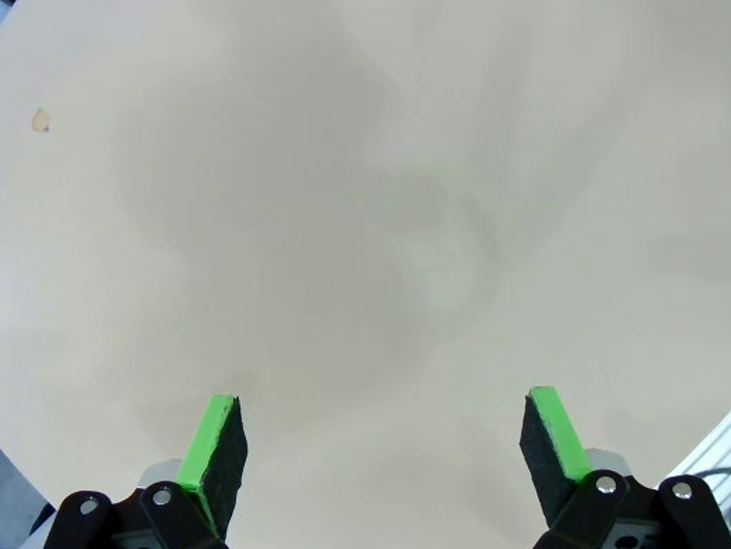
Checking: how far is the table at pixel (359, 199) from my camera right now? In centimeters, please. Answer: about 28.4 centimeters
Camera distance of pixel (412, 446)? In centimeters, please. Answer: about 30.6 centimeters
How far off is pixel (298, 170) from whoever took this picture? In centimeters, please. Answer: about 28.4 centimeters
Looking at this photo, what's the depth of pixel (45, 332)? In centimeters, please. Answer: about 31.8 centimeters
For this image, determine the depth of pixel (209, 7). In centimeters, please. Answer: about 27.2 centimeters
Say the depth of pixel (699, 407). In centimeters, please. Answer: about 28.6 centimeters
